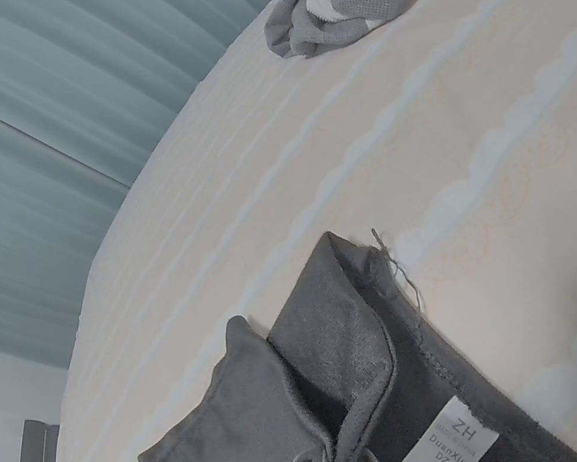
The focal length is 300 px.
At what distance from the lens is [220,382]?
164 millimetres

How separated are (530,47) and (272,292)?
0.665 ft

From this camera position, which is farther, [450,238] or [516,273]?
[450,238]

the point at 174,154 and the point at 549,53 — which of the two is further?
the point at 174,154

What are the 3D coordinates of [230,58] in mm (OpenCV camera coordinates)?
(-161, -468, 794)

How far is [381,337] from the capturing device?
0.100 m

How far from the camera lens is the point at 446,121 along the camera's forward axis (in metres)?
0.143

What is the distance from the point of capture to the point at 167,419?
211 millimetres

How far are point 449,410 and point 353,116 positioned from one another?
0.186 metres

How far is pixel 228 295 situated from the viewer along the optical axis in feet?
0.713

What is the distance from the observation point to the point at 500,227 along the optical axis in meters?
0.099

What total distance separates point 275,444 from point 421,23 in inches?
11.63

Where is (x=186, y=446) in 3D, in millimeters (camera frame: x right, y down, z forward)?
(-69, 130, 157)

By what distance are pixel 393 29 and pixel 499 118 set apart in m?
0.164

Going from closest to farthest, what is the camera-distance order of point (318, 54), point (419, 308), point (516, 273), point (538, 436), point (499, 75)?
point (538, 436)
point (516, 273)
point (419, 308)
point (499, 75)
point (318, 54)

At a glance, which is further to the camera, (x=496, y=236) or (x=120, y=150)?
(x=120, y=150)

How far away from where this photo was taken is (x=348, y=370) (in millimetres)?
104

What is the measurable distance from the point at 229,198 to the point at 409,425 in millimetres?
252

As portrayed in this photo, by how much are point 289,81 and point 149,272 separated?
0.302 m

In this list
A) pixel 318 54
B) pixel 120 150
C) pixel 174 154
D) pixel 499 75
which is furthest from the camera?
pixel 120 150

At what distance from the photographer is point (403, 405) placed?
0.088 m

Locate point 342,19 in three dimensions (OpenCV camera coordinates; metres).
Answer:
(0.047, -0.210, 0.273)

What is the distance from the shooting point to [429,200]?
0.423ft
